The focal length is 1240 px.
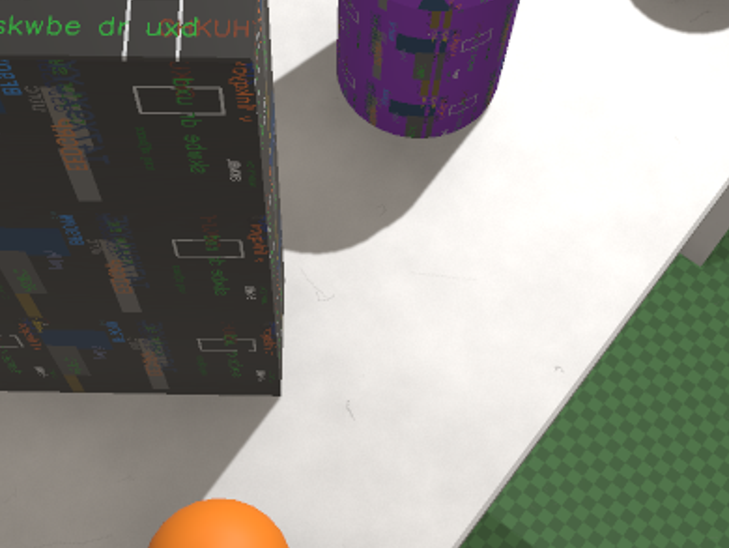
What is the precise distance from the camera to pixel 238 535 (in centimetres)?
46.7

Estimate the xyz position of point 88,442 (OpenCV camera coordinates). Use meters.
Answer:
(-0.120, 0.073, 0.533)

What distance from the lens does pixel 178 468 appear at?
53.0cm

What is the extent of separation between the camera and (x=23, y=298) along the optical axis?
0.437 m

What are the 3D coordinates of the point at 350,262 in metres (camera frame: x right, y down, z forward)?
(-0.007, -0.005, 0.570)

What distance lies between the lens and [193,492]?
1.725 feet

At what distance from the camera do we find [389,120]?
58.0cm

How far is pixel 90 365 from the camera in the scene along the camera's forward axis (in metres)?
0.506

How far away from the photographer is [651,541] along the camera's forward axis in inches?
55.43

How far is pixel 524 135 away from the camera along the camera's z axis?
1.966 ft

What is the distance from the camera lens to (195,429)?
21.13 inches
